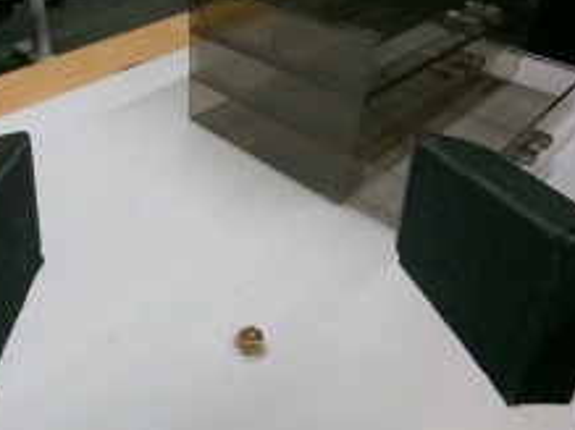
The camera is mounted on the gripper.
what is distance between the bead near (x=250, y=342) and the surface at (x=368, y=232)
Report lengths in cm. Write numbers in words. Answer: eleven centimetres
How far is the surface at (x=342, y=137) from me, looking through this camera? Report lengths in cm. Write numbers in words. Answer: thirty-two centimetres
